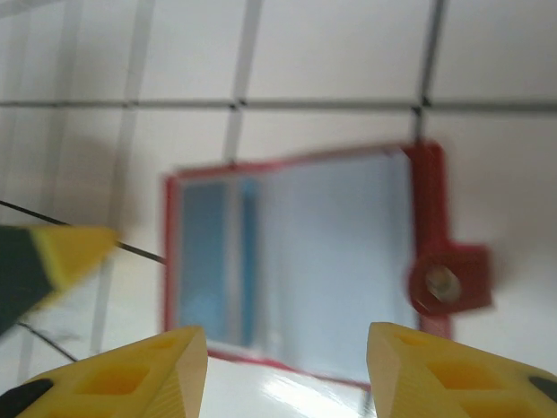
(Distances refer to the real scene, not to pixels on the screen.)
The straight-line distance between the spot at pixel x=243, y=401 and the spot at pixel x=273, y=343 is 3.9cm.
The camera sees the spot at pixel x=386, y=60 at a depth of 15.7cm.
The spot at pixel x=243, y=401 appears at a camera distance of 18.7cm.
The distance between the lens and the spot at pixel x=239, y=240 is 18.4cm.
Between the spot at pixel x=492, y=217 and the spot at pixel x=273, y=343, the greater distance from the camera belongs to the spot at pixel x=273, y=343.
The spot at pixel x=373, y=69 appears at a camera distance of 16.0cm.
